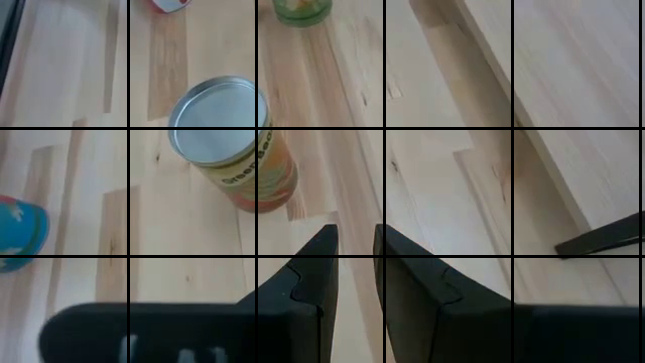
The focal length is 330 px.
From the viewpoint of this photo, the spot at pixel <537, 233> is 254mm away.
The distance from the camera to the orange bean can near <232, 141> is 204mm.
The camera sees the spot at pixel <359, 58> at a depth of 345mm.
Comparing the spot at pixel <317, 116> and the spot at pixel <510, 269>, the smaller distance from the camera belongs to the spot at pixel <510, 269>.
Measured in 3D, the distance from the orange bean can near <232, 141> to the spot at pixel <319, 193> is 106mm.
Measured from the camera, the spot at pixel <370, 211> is 278mm away.
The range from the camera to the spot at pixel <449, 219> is 267mm.
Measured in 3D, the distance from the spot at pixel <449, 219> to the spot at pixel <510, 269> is 57mm.
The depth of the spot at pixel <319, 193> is 290mm.
